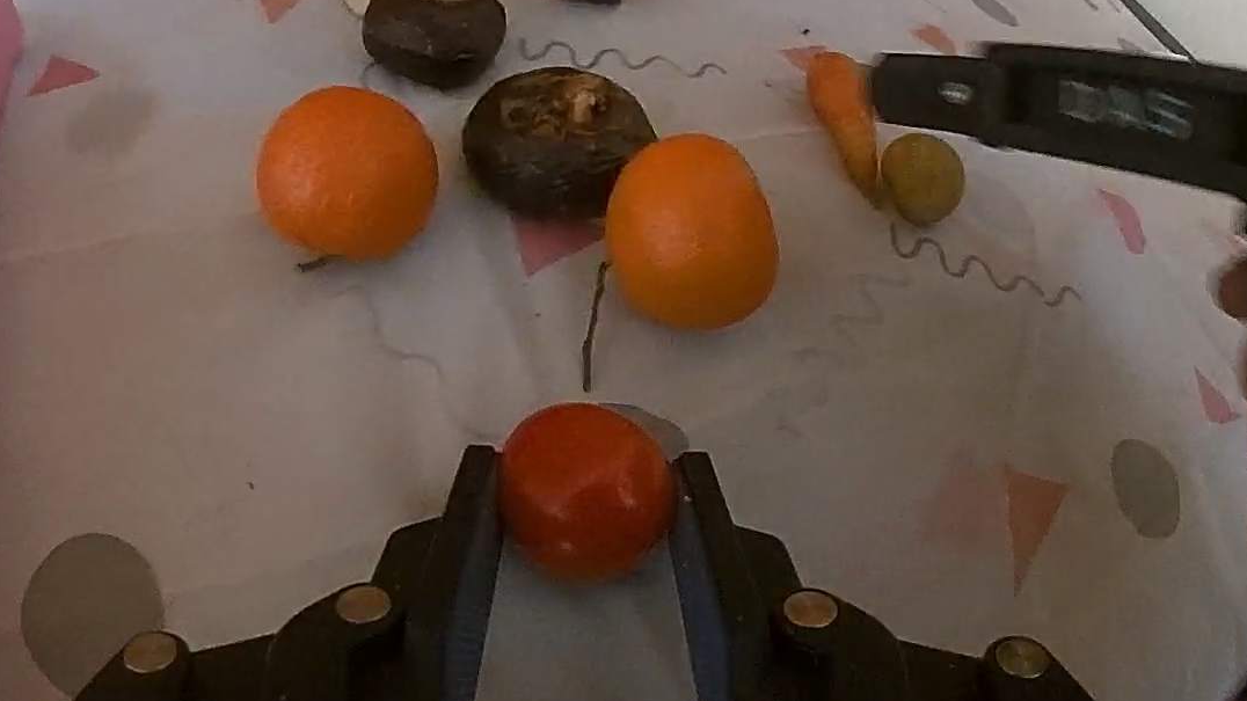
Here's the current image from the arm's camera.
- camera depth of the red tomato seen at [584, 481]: 10.6 centimeters.
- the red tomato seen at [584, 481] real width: 2.9 centimeters.
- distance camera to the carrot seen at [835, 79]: 21.4 centimeters.
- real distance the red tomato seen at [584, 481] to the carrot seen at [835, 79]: 16.6 centimeters.
